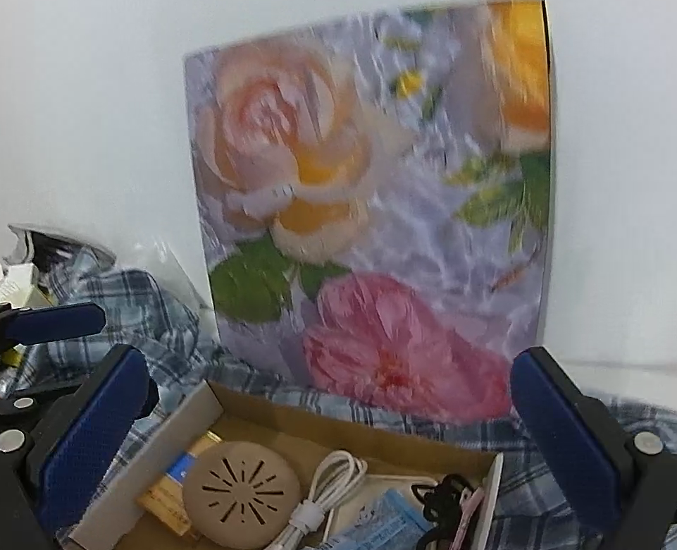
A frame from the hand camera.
The box at <295, 432> or the surface at <520, 210>, which one's closer? surface at <520, 210>
which one is more distant the surface at <90, 182> or the surface at <232, 41> surface at <90, 182>
What distance is the surface at <320, 509> from the camera at? [metres] Number only. 0.252
How far is the surface at <553, 303> from where the picture was taken? [metres] Number only. 0.315
The surface at <536, 516> or the surface at <218, 182>, farther from camera? surface at <218, 182>
Give me the direct distance from the box at <295, 432> to the surface at <232, 41>. [metres] Number only. 0.315
how far is the surface at <553, 303> from the surface at <520, 210> in real life
[metres] Number only. 0.118
